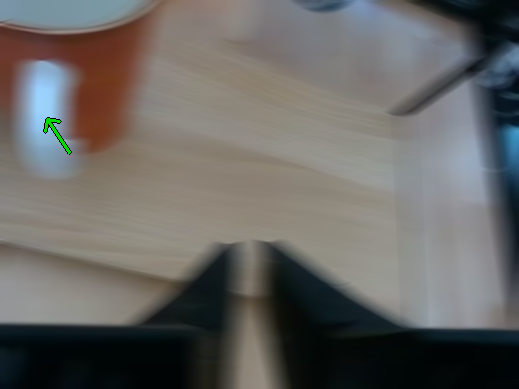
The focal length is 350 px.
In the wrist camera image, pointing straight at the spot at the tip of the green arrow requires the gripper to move up.
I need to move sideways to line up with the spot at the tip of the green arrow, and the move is 0.076m left.
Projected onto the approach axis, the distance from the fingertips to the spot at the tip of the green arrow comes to 0.039m.
